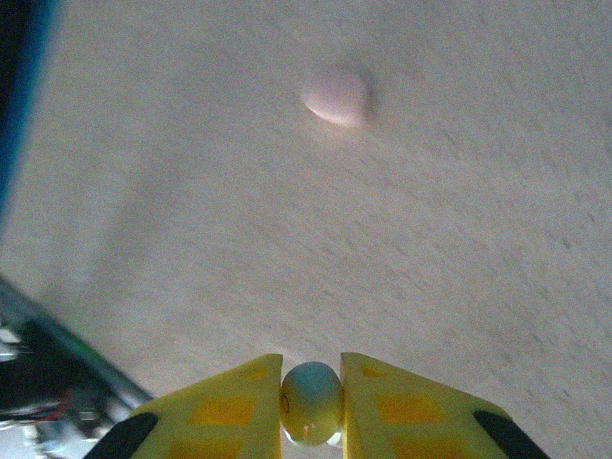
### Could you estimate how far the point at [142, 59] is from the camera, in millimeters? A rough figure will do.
466 millimeters

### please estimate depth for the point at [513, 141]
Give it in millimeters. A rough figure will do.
272 millimeters

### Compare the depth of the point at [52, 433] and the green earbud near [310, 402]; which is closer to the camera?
the green earbud near [310, 402]

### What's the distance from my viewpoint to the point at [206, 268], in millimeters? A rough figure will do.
394 millimeters

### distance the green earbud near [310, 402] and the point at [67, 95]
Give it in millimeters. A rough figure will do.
620 millimeters

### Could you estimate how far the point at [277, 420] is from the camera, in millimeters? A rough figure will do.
67 millimeters

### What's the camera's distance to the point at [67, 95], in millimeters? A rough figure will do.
537 millimeters

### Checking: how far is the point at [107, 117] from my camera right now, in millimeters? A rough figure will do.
490 millimeters

